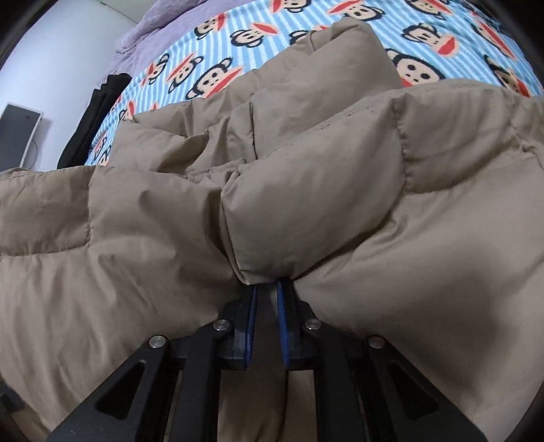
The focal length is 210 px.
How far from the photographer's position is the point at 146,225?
3.51 inches

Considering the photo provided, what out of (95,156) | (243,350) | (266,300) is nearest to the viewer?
(243,350)

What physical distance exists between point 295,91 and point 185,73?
25.0 centimetres

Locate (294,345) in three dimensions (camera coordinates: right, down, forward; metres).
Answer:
(0.010, 0.040, 0.066)

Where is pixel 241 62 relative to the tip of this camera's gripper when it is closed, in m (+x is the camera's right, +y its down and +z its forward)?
(-0.031, -0.238, 0.058)

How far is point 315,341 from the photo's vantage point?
0.07 metres

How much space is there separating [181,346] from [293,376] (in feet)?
0.20

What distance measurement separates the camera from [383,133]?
0.249 ft

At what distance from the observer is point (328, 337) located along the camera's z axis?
0.07 meters

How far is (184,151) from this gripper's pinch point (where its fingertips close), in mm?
113

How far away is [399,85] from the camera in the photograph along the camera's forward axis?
83mm

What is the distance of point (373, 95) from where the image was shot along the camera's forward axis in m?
0.09

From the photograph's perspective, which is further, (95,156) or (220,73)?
(95,156)

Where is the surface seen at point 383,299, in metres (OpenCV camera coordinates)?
(0.051, 0.029, 0.078)

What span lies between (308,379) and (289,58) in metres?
0.20

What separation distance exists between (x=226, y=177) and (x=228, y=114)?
0.160ft

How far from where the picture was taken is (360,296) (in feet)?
0.28

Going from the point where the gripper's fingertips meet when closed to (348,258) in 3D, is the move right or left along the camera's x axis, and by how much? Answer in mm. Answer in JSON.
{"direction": "right", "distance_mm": 37}

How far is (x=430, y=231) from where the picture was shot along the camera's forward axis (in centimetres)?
7.2

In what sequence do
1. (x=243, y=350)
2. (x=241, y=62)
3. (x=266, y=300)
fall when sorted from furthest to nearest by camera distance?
(x=241, y=62) → (x=266, y=300) → (x=243, y=350)

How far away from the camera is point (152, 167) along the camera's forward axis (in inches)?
5.44

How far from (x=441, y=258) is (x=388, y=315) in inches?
1.34

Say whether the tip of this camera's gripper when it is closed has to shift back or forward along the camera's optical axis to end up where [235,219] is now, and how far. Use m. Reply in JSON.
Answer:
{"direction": "back", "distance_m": 0.034}

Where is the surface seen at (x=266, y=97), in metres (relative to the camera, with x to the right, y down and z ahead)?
(0.000, -0.085, 0.112)

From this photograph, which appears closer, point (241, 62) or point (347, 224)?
point (347, 224)
